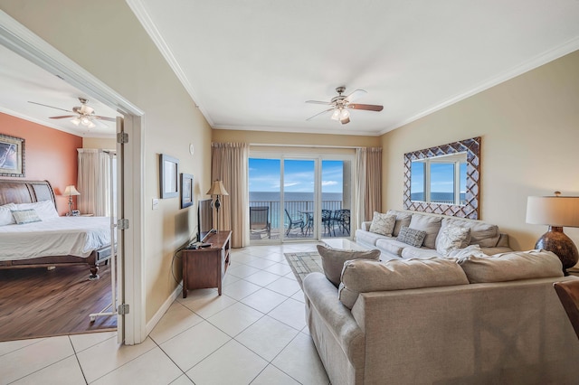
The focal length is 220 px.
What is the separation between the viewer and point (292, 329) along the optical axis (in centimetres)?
214

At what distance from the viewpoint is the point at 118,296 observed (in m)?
1.91

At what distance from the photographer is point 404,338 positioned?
120 centimetres

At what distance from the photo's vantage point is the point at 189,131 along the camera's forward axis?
10.8 ft

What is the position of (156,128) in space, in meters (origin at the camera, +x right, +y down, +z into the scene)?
(-1.35, -0.64, 2.20)

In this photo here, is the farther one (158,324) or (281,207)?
(281,207)

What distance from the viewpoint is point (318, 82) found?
2.99m

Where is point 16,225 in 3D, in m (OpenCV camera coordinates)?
(-4.45, 0.54, 3.55)

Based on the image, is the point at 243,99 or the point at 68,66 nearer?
the point at 68,66

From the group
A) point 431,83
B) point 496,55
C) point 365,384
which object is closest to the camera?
point 365,384

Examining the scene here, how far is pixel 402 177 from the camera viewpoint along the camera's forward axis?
4.74 metres

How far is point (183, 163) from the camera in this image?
10.0 ft

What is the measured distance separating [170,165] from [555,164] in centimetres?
428

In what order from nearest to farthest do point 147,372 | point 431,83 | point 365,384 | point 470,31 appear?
1. point 365,384
2. point 147,372
3. point 470,31
4. point 431,83

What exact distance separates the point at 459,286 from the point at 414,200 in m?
3.46

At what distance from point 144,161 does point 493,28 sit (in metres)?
3.38

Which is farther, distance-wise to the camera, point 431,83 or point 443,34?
point 431,83

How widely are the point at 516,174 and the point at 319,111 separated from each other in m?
2.98

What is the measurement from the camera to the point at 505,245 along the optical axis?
2764 mm

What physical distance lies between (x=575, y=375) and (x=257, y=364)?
2177 mm

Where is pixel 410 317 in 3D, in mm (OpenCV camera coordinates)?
(670, 695, 1205)

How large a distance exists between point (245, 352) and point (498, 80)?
4265 mm

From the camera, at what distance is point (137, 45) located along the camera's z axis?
184 cm
